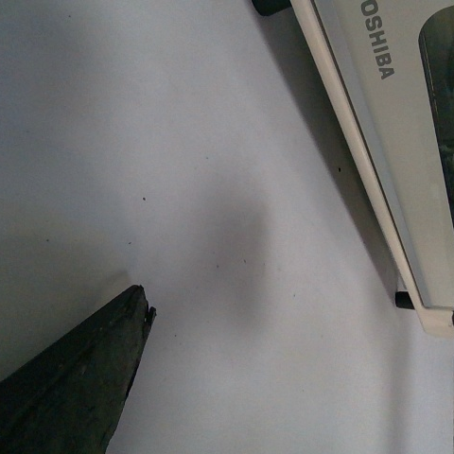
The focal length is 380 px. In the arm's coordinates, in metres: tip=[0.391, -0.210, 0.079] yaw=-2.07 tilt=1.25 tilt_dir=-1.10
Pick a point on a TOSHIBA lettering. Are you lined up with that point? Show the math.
TOSHIBA lettering: pixel (375, 37)
Spot straight below the gripper: (172, 321)
Error right in the picture ~ 0.031 m
Error up in the picture ~ 0.117 m
Picture right, in the arm's axes = (cos(yaw), sin(yaw)) = (cos(-2.07), sin(-2.07)) = (-0.479, -0.878)
Picture up, in the arm's axes = (-sin(yaw), cos(yaw)) = (0.878, -0.479)
Move = error right * picture right + error up * picture up = 0.031 * (-0.479, -0.878) + 0.117 * (0.878, -0.479) = (0.088, -0.083) m
Target = tip + move = (0.391, -0.210) + (0.088, -0.083) = (0.479, -0.293) m
Length of the move = sqrt(0.088**2 + (-0.083)**2) = 0.121 m
Lined up (within 0.02 m)? 0.121 >= 0.02, so no
